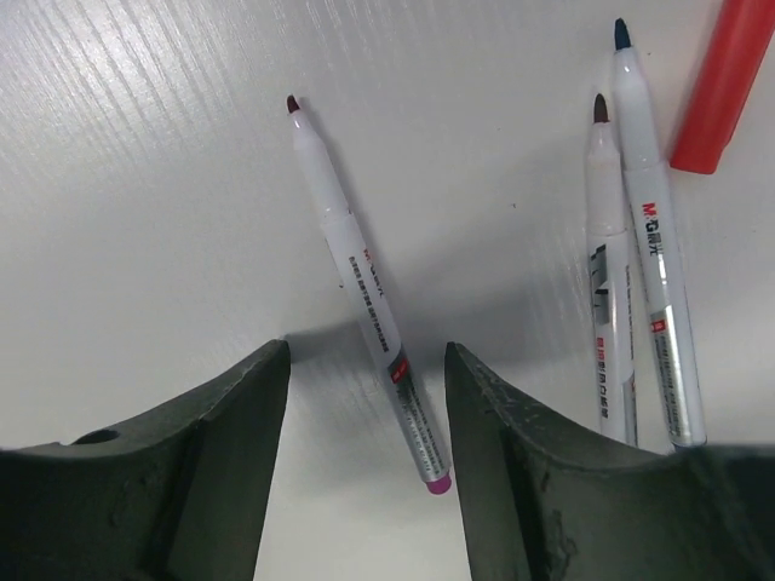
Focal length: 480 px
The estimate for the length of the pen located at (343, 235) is 135 millimeters.
